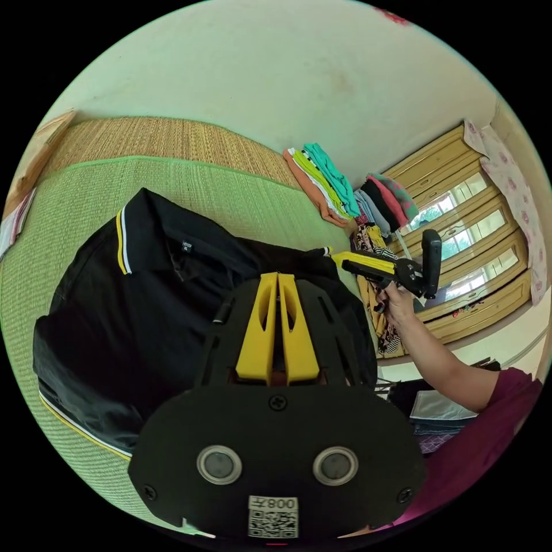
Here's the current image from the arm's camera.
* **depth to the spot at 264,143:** 0.552 meters
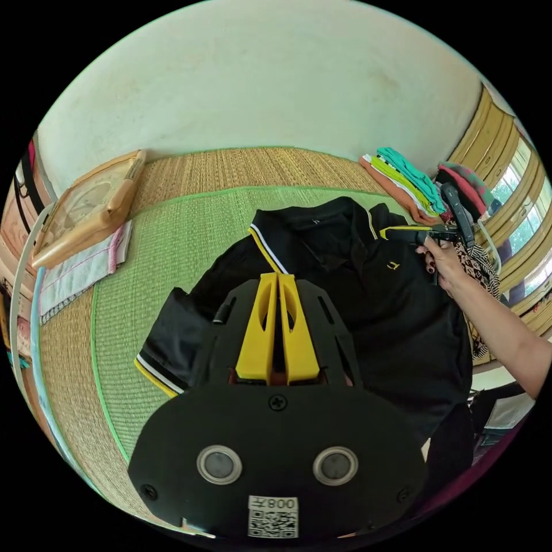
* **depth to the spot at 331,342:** 0.073 meters
